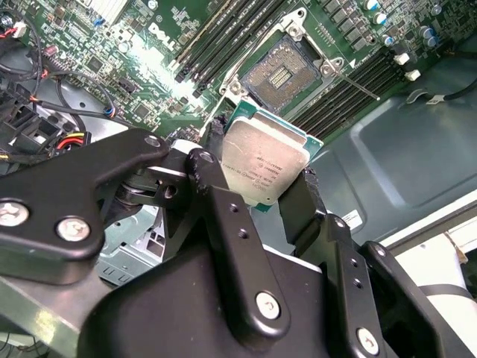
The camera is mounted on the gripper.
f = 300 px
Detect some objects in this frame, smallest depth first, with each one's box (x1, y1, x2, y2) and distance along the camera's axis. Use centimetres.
1. black cable: [443, 79, 477, 101]; 22.2 cm
2. black RAM slot: [174, 0, 233, 63]; 24.7 cm
3. black RAM slot: [176, 0, 253, 82]; 25.5 cm
4. black cable: [443, 50, 477, 60]; 25.5 cm
5. black cable: [0, 8, 42, 96]; 26.7 cm
6. black RAM slot: [192, 0, 270, 76]; 27.1 cm
7. metal CPU socket: [241, 35, 320, 114]; 27.2 cm
8. green computer motherboard: [0, 0, 477, 140]; 27.3 cm
9. black cable: [36, 101, 135, 128]; 27.3 cm
10. black cable: [56, 78, 86, 132]; 28.7 cm
11. black RAM slot: [300, 63, 391, 130]; 28.9 cm

